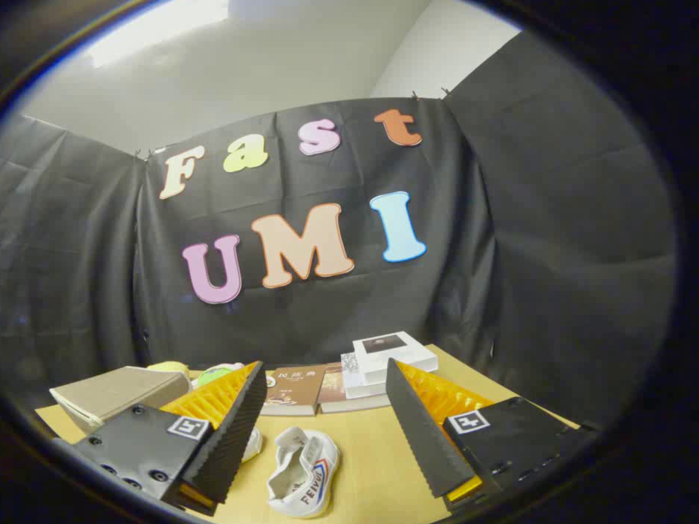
range delta pixel (x=258, y=310) minus pixel (x=298, y=440):
26.9 inches.
real distance pixel (x=258, y=310) to pixel (x=515, y=262):
41.9 inches.
pixel (x=515, y=262) depth from viewpoint:
31.8 inches.
